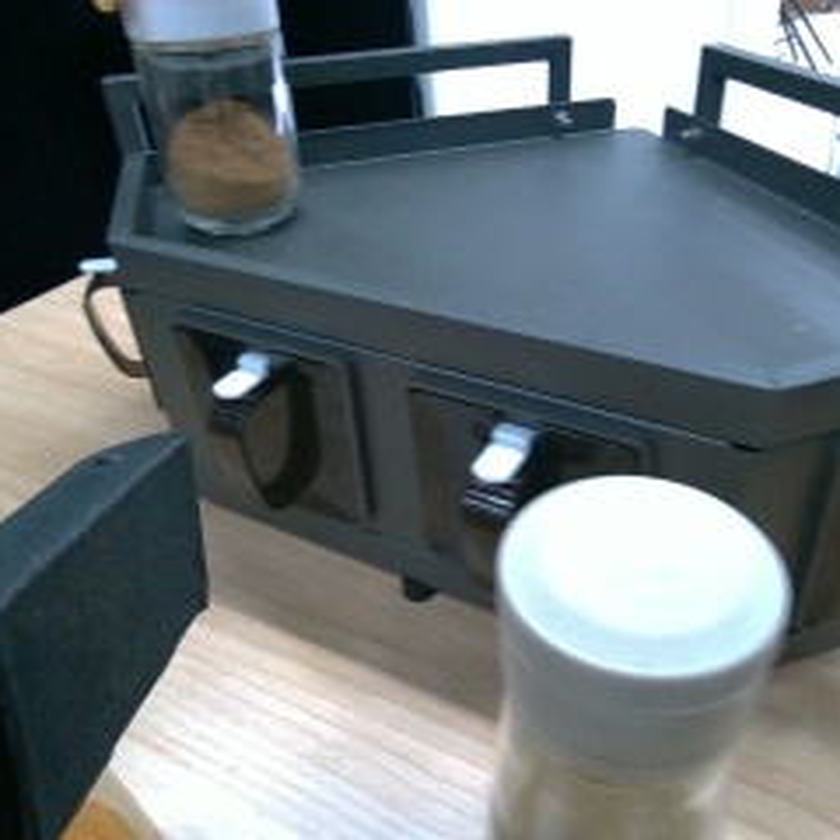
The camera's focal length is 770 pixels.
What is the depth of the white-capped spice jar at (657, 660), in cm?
11.7
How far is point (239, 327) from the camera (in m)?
0.24
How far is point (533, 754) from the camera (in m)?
0.13
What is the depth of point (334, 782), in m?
0.21
